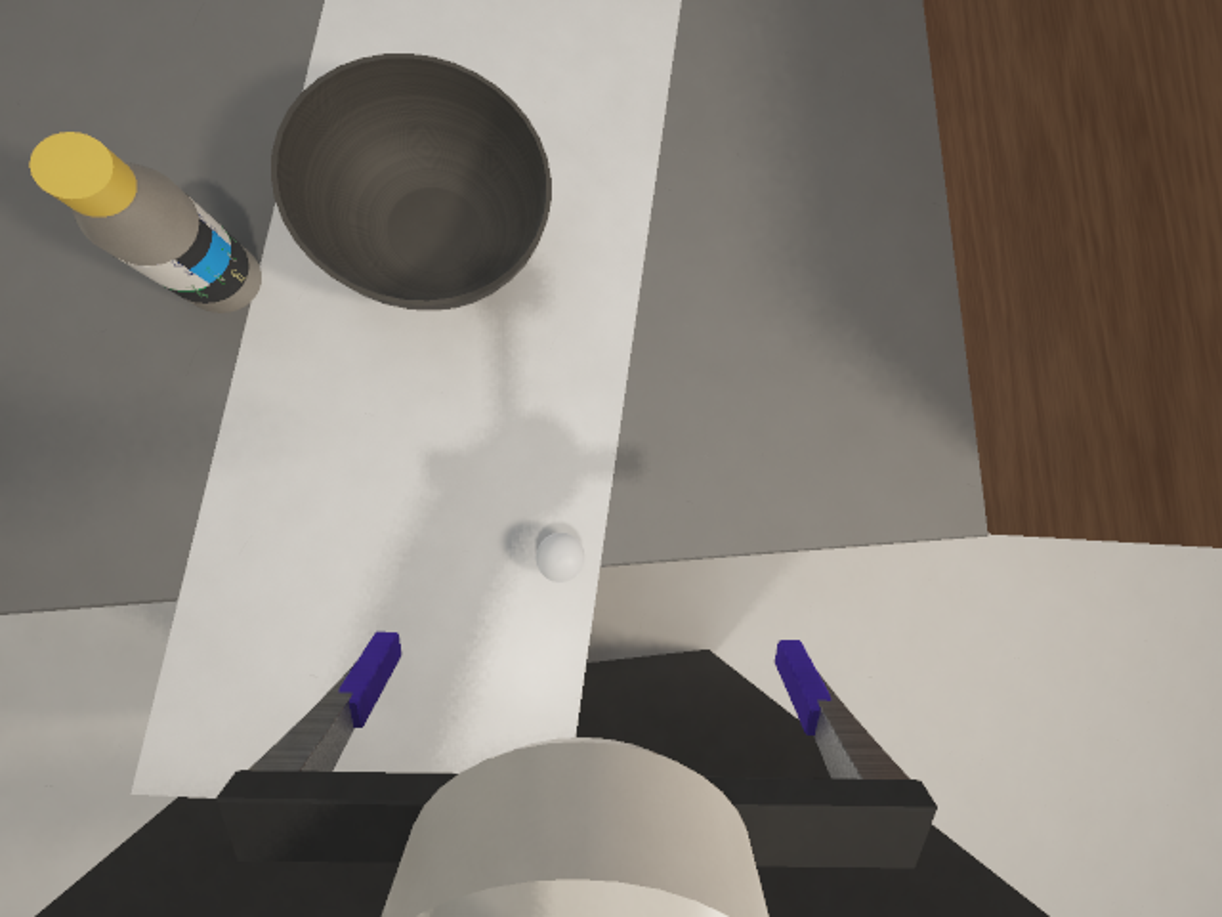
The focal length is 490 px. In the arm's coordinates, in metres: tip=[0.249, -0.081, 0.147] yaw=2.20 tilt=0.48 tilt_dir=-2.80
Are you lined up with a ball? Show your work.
Ball: pixel (560, 556)
Where the gripper would land: (555, 570)
Error right in the picture: about 0.002 m
Error up in the picture: about 0.008 m
Picture right, in the arm's axes = (cos(yaw), sin(yaw)) = (cos(2.20), sin(2.20)) = (-0.589, 0.808)
Picture up, in the arm's axes = (-sin(yaw), cos(yaw)) = (-0.808, -0.589)
Move = error right * picture right + error up * picture up = 0.002 * (-0.589, 0.808) + 0.008 * (-0.808, -0.589) = (-0.008, -0.003) m
New position = tip + move = (0.249, -0.081) + (-0.008, -0.003) = (0.241, -0.084) m
Distance to move = sqrt((-0.008)^2 + (-0.003)^2) = 0.009 m
Lined up (within 0.02 m)? 0.009 < 0.02, so yes
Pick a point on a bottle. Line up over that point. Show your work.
Bottle: pixel (147, 222)
Where the gripper would land: (555, 570)
Error right in the picture: about -0.200 m
Error up in the picture: about 0.165 m
Picture right, in the arm's axes = (cos(yaw), sin(yaw)) = (cos(2.20), sin(2.20)) = (-0.589, 0.808)
Picture up, in the arm's axes = (-sin(yaw), cos(yaw)) = (-0.808, -0.589)
Move = error right * picture right + error up * picture up = -0.200 * (-0.589, 0.808) + 0.165 * (-0.808, -0.589) = (-0.016, -0.259) m
New position = tip + move = (0.249, -0.081) + (-0.016, -0.259) = (0.233, -0.340) m
Distance to move = sqrt((-0.016)^2 + (-0.259)^2) = 0.259 m
Lined up before the move (within 0.02 m)? 0.259 >= 0.02, so no
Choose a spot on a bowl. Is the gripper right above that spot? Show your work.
Bowl: pixel (411, 180)
Where the gripper would land: (555, 570)
Error right in the picture: about -0.104 m
Error up in the picture: about 0.253 m
Picture right, in the arm's axes = (cos(yaw), sin(yaw)) = (cos(2.20), sin(2.20)) = (-0.589, 0.808)
Picture up, in the arm's axes = (-sin(yaw), cos(yaw)) = (-0.808, -0.589)
Move = error right * picture right + error up * picture up = -0.104 * (-0.589, 0.808) + 0.253 * (-0.808, -0.589) = (-0.143, -0.233) m
New position = tip + move = (0.249, -0.081) + (-0.143, -0.233) = (0.106, -0.314) m
Distance to move = sqrt((-0.143)^2 + (-0.233)^2) = 0.273 m
Lined up (within 0.02 m)? 0.273 >= 0.02, so no
